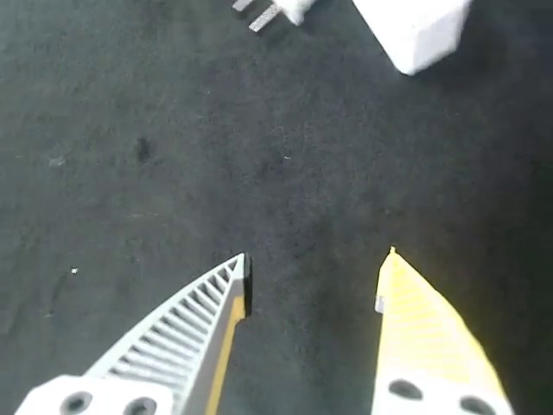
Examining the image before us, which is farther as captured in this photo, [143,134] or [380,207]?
[143,134]

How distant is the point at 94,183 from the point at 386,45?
13.6cm

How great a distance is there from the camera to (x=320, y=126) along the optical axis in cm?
14.8

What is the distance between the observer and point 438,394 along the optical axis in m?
0.072

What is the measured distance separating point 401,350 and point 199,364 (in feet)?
0.142

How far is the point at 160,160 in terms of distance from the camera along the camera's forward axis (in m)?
0.170

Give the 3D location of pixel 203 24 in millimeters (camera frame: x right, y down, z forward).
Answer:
(-28, -77, 172)

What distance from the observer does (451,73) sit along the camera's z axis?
13.4cm

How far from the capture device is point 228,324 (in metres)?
0.105

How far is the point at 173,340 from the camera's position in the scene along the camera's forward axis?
0.090 m

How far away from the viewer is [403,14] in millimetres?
116

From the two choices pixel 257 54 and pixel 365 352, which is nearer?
pixel 365 352

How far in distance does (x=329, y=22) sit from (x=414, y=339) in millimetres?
119

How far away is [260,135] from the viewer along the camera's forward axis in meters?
0.155

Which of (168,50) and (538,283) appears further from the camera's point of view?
(168,50)

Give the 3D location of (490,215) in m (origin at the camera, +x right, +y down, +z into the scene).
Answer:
(0.070, 0.004, 0.124)

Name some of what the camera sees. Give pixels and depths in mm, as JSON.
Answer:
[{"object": "block", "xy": [415, 29], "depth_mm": 117}]

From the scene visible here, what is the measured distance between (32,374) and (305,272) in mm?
136
